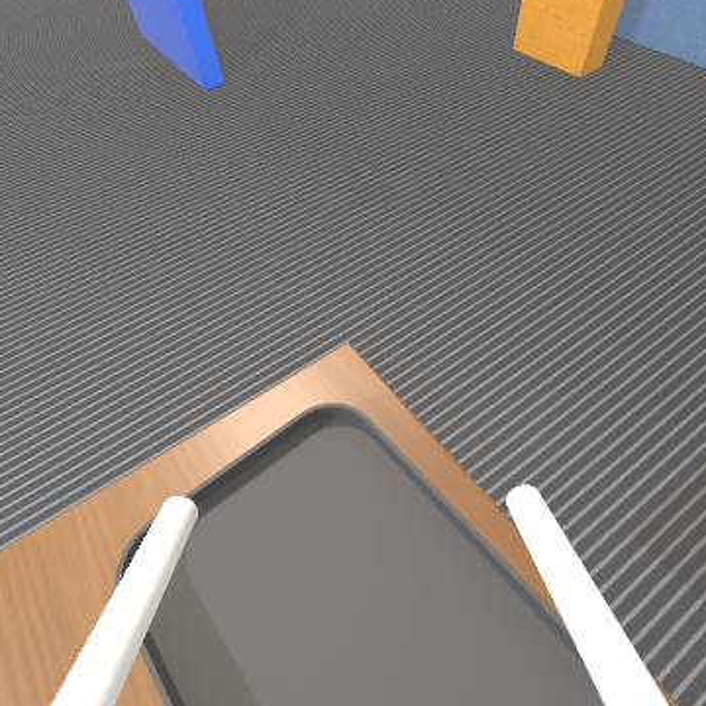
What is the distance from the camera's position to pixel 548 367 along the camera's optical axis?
987 millimetres

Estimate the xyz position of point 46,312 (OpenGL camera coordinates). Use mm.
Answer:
(-801, 92, -1220)

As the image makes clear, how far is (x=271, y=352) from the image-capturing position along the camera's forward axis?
1.079 meters

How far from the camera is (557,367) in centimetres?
98.5

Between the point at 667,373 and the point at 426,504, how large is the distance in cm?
97.9

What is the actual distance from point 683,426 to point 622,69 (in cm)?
154.0

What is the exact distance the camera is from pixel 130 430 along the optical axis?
982mm

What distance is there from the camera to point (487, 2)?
87.77 inches

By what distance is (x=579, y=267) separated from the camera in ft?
3.807

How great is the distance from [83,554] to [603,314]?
3.705ft

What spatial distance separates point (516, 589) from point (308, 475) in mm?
111

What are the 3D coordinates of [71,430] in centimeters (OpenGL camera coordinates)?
(-61.1, -17.9, -99.5)

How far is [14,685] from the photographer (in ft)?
0.621

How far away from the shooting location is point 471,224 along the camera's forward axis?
50.95 inches
